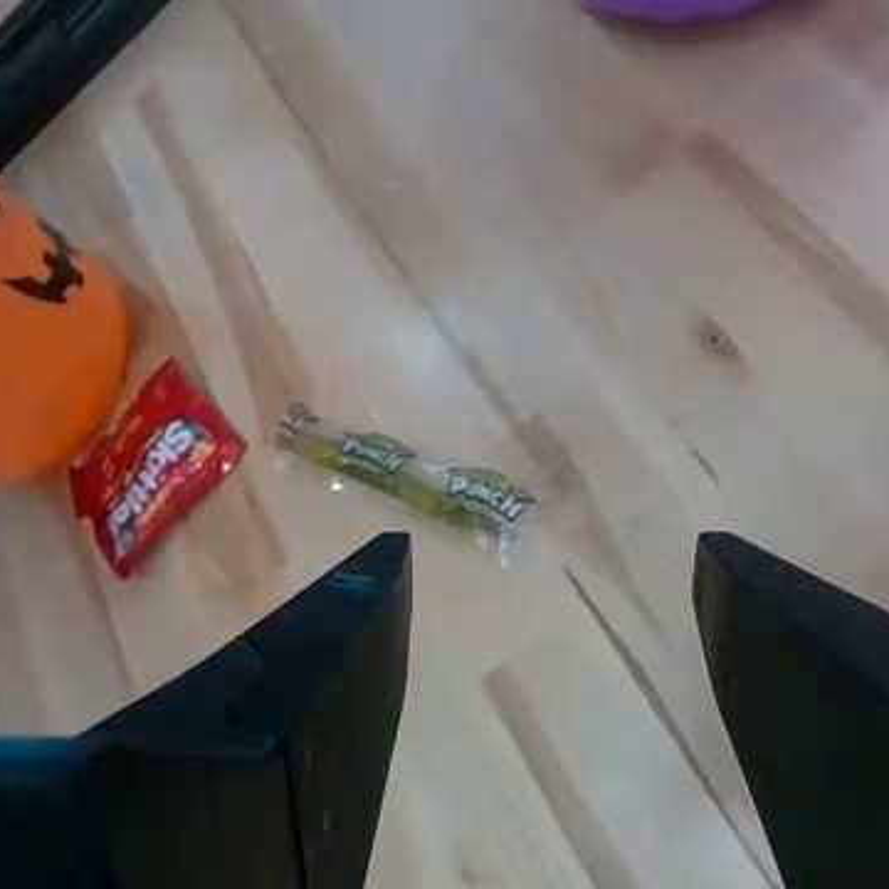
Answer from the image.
What is the projected distance from the fingertips to the green stick candy seen at (408, 477) along the approach direction, in centimetres? Use a full sentence.
Answer: In the gripper's forward direction, the gap from the tips to the green stick candy seen at (408, 477) measures 17.3cm.
What's the lateral misalignment of the green stick candy seen at (408, 477) relative to the jaws, in centimetres? Use a full sentence.
Answer: To line the gripper up with the green stick candy seen at (408, 477), it needs to move 4.3cm left.
